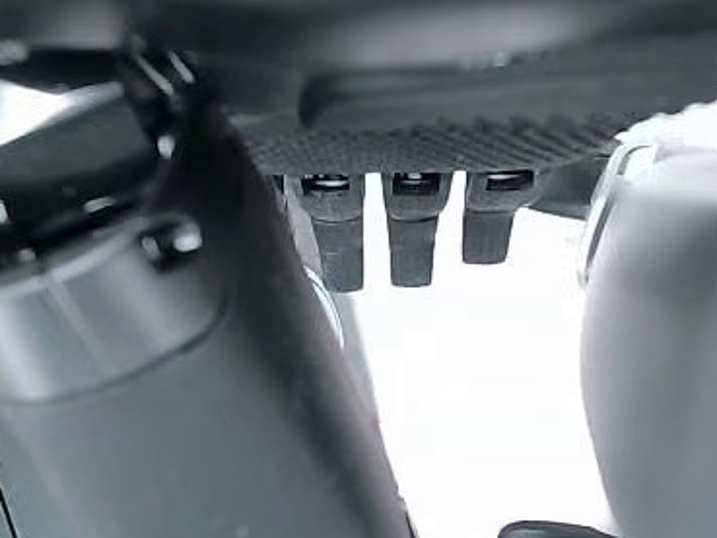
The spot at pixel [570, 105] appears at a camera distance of 65 mm.
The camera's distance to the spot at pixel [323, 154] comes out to 80 mm.
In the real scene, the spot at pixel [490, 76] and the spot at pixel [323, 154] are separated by 27 mm, point to point.
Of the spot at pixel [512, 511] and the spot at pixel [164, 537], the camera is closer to the spot at pixel [164, 537].
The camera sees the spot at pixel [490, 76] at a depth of 60 mm.
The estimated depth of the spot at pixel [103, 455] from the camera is 58 mm.
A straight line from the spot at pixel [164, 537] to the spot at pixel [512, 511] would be 608 mm long.
